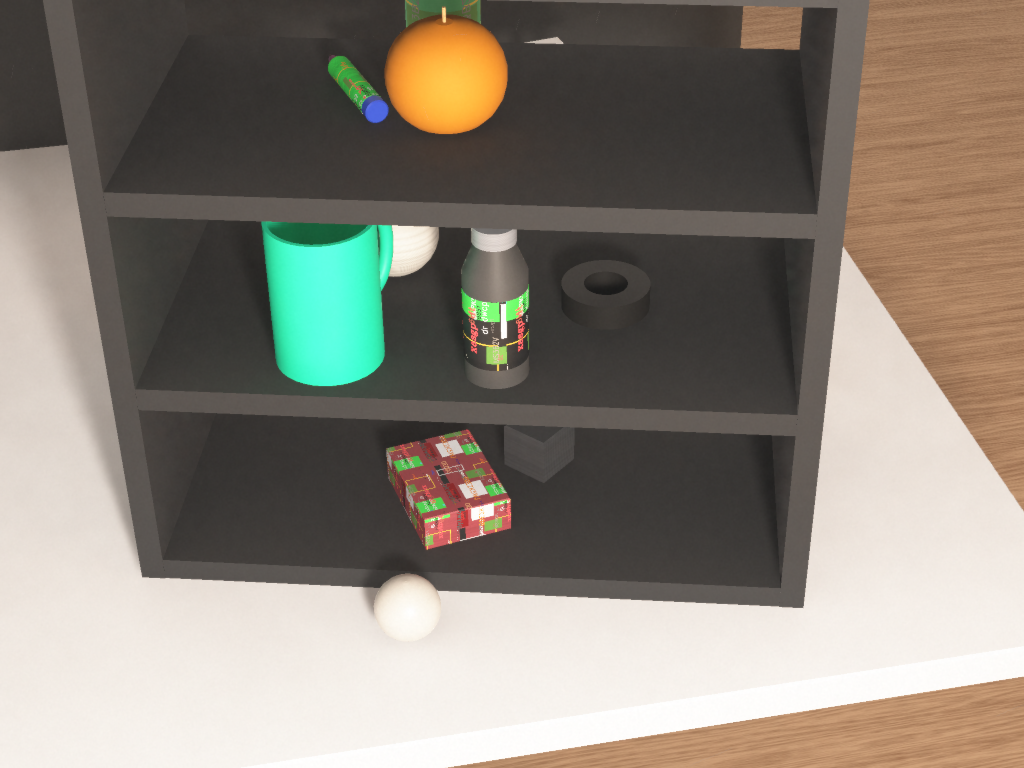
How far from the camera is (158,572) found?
1.341 m

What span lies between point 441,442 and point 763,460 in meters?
0.253

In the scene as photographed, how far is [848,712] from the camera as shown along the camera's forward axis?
210.3 centimetres

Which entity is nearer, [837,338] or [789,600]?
[789,600]

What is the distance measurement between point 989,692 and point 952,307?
83.8cm

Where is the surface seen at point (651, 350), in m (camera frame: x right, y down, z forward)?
(0.098, -0.024, 1.276)

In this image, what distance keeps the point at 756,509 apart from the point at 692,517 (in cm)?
5.0

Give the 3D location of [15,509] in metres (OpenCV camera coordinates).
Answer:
(-0.387, 0.098, 1.412)

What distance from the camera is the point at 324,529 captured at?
136.0 centimetres

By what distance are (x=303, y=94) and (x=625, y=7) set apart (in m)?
0.756

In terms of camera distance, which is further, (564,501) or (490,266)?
(564,501)

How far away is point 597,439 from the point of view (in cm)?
144.8

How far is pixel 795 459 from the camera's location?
4.044 feet

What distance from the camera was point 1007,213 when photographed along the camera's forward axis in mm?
3036

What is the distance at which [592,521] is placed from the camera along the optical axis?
4.476ft

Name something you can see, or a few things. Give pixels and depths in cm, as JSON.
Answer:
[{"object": "box", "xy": [448, 489], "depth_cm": 135.1}, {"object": "block", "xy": [538, 449], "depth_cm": 138.6}]

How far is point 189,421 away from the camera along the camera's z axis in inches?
55.01

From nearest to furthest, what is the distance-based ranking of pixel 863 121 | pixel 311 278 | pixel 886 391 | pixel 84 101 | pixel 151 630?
pixel 84 101
pixel 311 278
pixel 151 630
pixel 886 391
pixel 863 121
